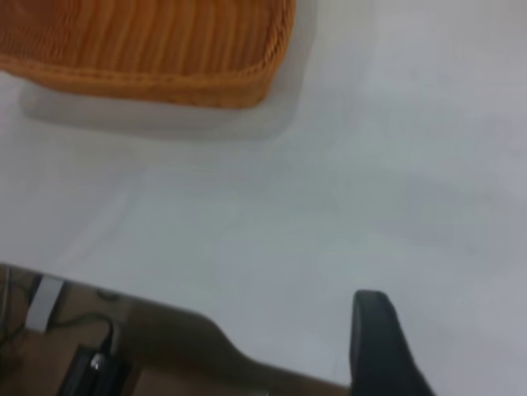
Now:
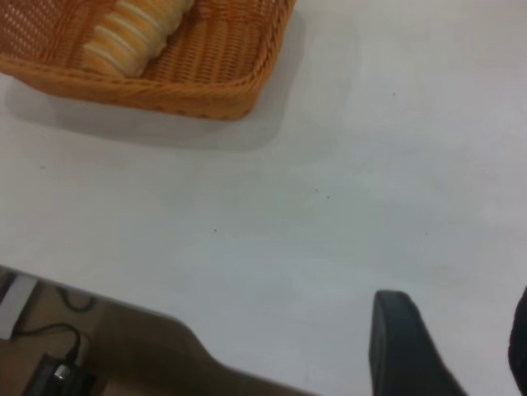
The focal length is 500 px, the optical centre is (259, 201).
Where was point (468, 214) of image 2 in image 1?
[497, 192]
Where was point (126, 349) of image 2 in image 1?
[158, 335]
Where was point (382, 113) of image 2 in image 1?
[402, 90]
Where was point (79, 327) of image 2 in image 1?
[111, 316]
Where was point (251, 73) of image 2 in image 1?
[263, 60]
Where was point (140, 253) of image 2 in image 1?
[162, 249]
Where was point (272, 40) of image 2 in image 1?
[282, 23]
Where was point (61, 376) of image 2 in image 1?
[97, 365]
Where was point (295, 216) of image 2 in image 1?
[316, 203]
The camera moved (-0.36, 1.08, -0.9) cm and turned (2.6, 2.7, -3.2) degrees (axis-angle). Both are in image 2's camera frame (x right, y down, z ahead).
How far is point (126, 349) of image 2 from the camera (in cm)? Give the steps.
Same point in image 1: (158, 335)
Lens distortion: small
Without the rotation = (158, 335) rotated by (-2.6, -2.7, 3.2) degrees = (124, 355)
Shift in y = 355 − 349 = 6 px, too small to triangulate
Depth by eye ≈ 112.9 cm
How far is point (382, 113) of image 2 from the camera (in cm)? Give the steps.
Same point in image 1: (402, 90)
Lens distortion: small
Without the rotation = (402, 90) rotated by (-2.6, -2.7, 3.2) degrees = (381, 122)
Shift in y = 122 − 113 = 9 px, too small to triangulate
Depth by eye ≈ 49.4 cm
